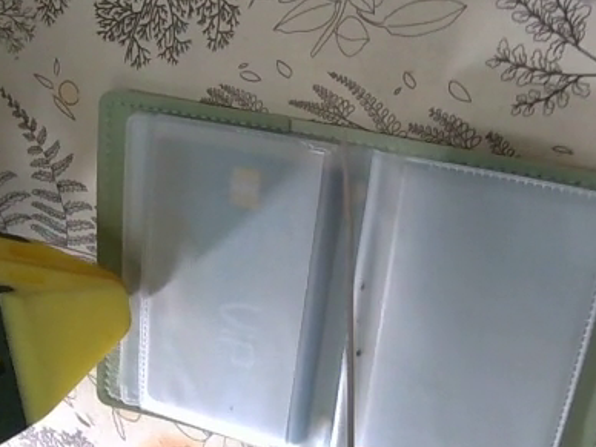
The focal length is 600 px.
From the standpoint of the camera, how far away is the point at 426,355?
160 mm

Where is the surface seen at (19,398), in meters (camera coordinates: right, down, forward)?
(-0.068, 0.043, 0.150)

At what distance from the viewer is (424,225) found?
6.00 inches

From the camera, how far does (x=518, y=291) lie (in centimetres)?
14.7

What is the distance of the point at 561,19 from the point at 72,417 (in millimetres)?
205

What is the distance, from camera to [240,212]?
0.551 ft

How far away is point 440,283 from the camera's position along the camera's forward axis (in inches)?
6.07

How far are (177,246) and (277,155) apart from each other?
0.042 m

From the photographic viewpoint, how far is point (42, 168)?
0.203m

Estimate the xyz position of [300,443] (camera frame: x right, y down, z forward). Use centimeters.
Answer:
(0.1, 6.7, 17.9)

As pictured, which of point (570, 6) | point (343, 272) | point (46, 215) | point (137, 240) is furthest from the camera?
point (46, 215)

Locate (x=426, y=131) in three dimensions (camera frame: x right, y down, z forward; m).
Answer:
(0.034, -0.024, 0.156)

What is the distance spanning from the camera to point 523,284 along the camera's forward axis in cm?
14.7

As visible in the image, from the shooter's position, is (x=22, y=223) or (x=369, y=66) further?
(x=22, y=223)

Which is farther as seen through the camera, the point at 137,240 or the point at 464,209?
the point at 137,240

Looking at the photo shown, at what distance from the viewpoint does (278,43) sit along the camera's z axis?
165 mm

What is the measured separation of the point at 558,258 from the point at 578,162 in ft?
0.080

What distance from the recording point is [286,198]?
163mm

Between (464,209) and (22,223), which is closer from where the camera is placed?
(464,209)

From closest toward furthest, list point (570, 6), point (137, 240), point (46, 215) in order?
1. point (570, 6)
2. point (137, 240)
3. point (46, 215)

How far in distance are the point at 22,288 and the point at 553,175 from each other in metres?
0.134

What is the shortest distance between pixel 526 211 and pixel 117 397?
14.6 centimetres

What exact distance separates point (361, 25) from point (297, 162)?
39 mm
